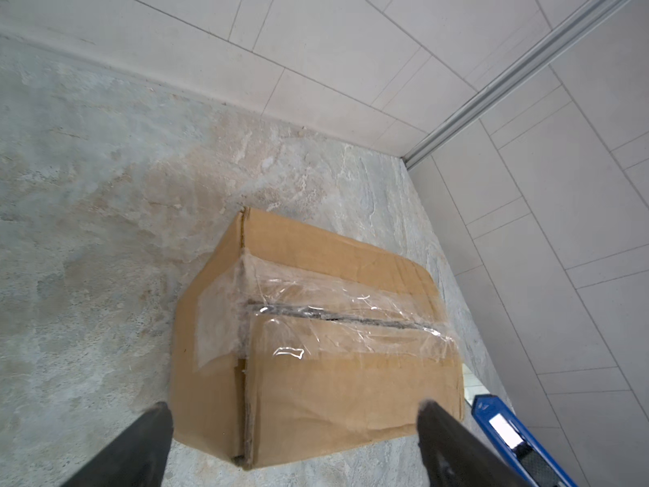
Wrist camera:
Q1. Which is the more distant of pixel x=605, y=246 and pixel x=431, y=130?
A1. pixel x=431, y=130

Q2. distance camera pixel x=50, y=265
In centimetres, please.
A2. roughly 20.7 cm

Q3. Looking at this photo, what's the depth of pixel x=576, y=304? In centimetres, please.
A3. roughly 58.4 cm

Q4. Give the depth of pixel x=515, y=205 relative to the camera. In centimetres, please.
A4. roughly 65.2 cm

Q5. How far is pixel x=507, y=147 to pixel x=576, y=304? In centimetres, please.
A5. roughly 33.0 cm

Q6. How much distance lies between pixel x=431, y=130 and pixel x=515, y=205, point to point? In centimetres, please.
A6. roughly 26.0 cm

